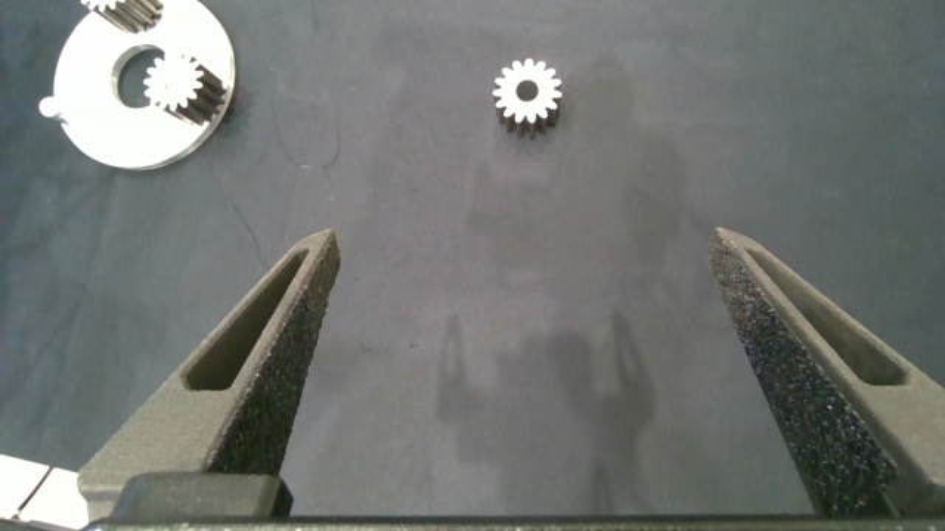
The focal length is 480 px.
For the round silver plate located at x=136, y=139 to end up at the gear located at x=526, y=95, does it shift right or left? right
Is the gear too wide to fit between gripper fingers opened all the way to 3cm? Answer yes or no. Yes
